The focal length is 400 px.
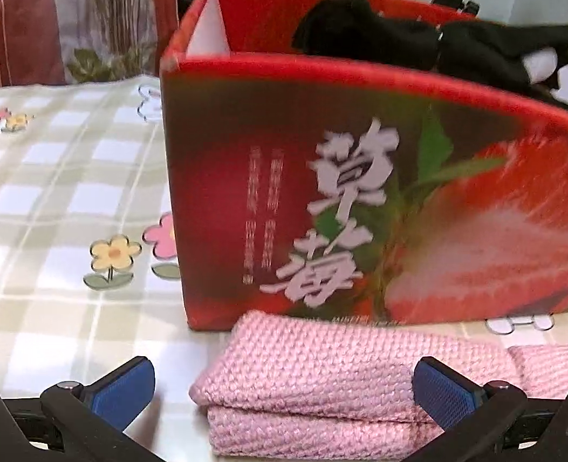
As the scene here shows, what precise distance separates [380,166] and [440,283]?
0.077m

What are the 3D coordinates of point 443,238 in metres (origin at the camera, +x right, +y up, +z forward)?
(0.065, -0.002, 0.156)

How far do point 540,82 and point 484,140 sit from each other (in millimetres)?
125

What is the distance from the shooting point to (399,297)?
7.10 inches

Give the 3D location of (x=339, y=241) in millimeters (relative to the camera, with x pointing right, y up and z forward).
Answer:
(21, -4, 153)

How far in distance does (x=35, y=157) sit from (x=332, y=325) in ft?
0.900

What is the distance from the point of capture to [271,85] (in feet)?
0.360

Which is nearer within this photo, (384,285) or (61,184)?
(384,285)

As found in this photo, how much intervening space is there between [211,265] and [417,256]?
85mm

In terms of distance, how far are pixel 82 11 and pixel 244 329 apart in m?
0.645

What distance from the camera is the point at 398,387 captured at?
14.6 centimetres

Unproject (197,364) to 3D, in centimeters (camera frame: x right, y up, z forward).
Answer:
(-4.0, -6.0, 17.5)

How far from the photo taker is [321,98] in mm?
114

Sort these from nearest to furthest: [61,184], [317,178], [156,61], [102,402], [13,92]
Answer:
[102,402], [317,178], [61,184], [13,92], [156,61]

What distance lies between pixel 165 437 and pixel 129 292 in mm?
83

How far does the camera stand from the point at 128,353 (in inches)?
6.87

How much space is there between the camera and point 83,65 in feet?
1.954

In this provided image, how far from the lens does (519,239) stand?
0.161 m

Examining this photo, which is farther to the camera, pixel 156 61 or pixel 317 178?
pixel 156 61

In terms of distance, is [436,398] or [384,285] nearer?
[436,398]

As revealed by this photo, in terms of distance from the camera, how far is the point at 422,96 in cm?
11.4

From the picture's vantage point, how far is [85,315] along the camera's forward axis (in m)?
0.187

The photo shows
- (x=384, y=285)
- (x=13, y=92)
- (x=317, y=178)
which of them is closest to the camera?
(x=317, y=178)
